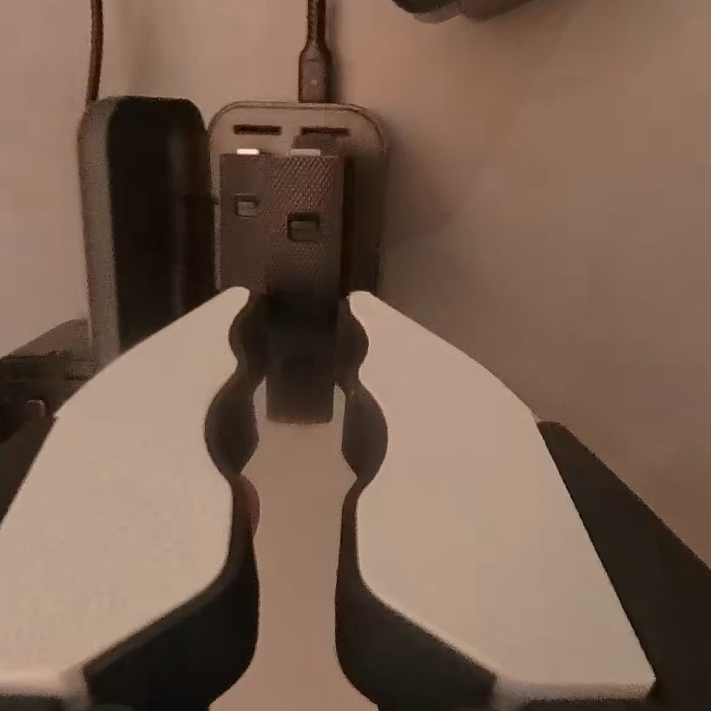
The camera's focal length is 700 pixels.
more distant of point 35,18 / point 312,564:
point 312,564
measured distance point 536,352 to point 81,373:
5.8 inches
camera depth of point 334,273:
5.6 inches
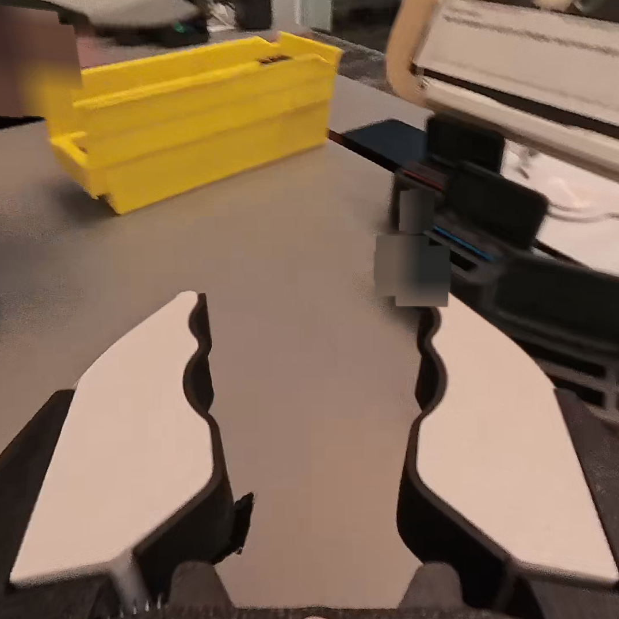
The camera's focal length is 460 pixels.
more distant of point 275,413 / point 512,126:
point 512,126
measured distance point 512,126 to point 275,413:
10.5 inches
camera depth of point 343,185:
19.5 inches
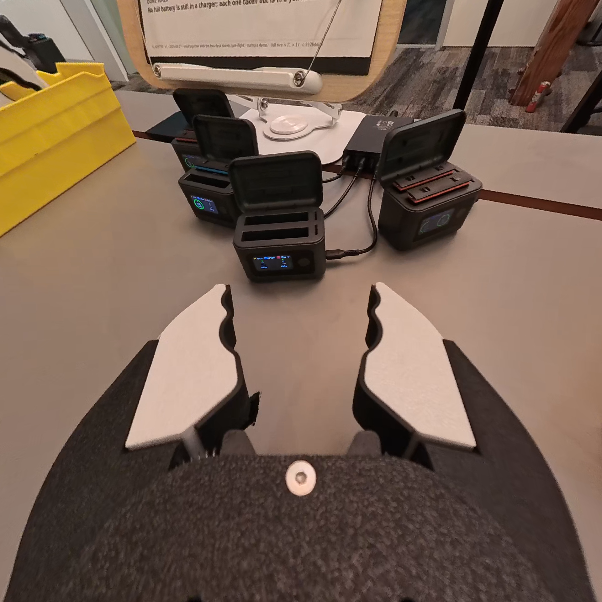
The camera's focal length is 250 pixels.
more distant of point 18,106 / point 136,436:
point 18,106
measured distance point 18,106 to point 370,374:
19.6 inches
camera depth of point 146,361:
3.2 inches
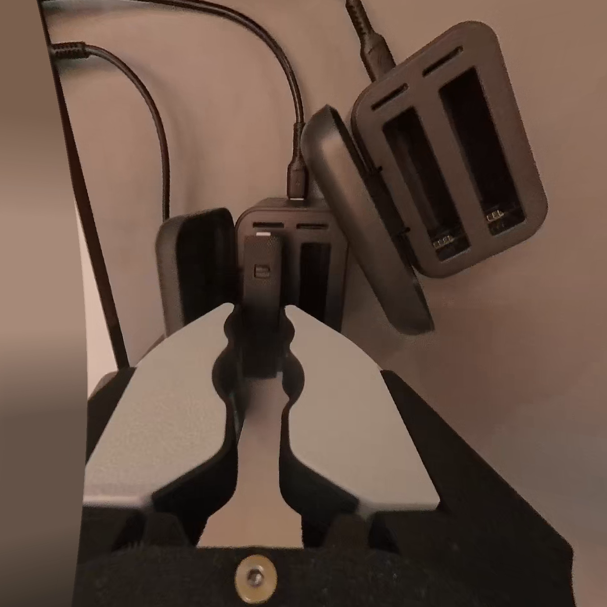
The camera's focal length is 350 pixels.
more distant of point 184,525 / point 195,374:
point 195,374
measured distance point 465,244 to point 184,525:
5.4 inches
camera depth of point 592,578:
11.2 inches
